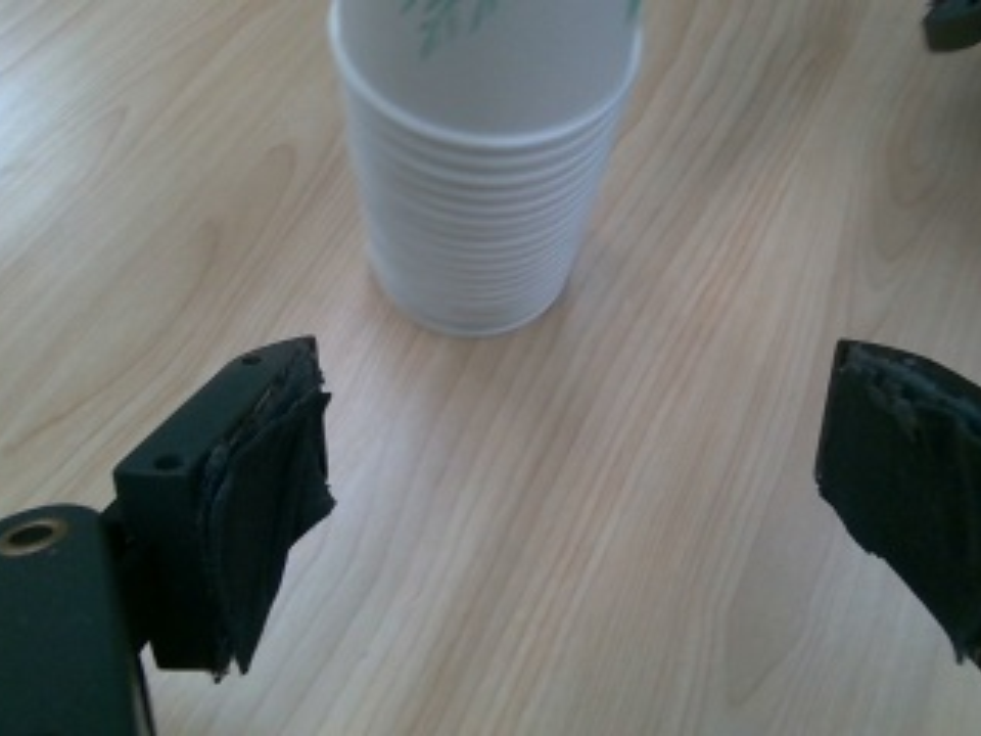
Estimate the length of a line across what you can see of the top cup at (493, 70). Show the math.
Actual span ≈ 5.9 cm
Opposite edges: (354, 70), (626, 70)
Span in the image = 626 − 354 = 272 px
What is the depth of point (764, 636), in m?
0.197
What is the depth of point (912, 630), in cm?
20.1
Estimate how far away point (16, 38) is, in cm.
26.3
